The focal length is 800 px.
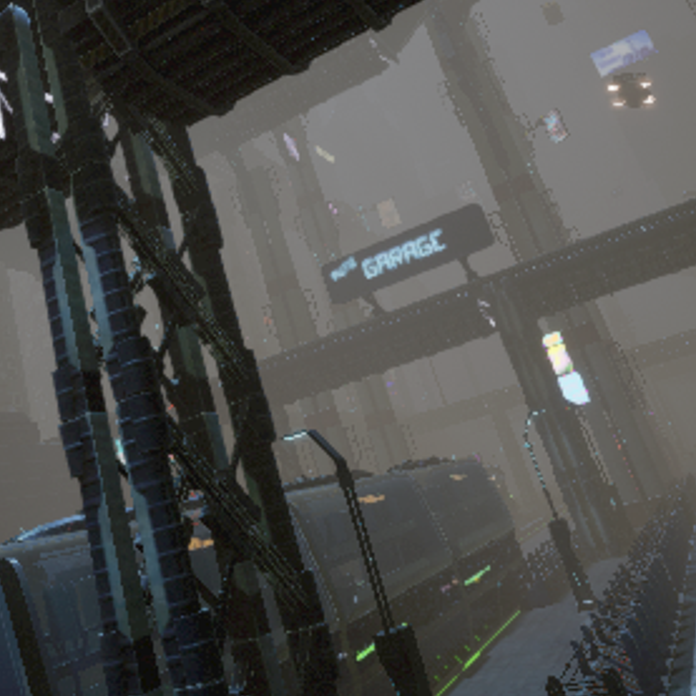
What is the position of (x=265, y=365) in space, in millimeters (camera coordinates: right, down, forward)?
(-4556, 772, 42360)

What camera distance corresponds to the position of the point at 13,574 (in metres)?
10.3

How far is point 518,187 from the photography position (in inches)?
1866

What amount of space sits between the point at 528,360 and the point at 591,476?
6.00 meters

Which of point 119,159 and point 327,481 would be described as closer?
point 327,481

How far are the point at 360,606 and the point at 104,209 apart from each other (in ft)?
43.7

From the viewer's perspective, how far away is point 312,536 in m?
19.0

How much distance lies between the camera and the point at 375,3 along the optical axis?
10095mm

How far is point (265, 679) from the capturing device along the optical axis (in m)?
11.1

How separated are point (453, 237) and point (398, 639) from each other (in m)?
25.1

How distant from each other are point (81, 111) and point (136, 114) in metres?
1.37

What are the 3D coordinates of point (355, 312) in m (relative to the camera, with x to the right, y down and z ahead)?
(0.18, -2.92, 62.24)

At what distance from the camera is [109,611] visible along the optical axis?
904 centimetres

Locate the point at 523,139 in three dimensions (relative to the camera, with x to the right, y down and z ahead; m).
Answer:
(12.07, -15.04, 58.42)

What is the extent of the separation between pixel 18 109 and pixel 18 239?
44744mm

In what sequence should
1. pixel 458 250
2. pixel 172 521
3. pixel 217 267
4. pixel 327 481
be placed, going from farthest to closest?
pixel 458 250 > pixel 327 481 > pixel 217 267 > pixel 172 521

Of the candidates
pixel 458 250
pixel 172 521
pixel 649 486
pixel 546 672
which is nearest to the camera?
pixel 172 521

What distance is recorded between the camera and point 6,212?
1264 cm

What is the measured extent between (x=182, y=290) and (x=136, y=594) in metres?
3.75

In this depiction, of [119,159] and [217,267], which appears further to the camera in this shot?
[119,159]

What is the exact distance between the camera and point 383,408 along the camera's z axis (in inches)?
2404

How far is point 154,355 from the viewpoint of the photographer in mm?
9525
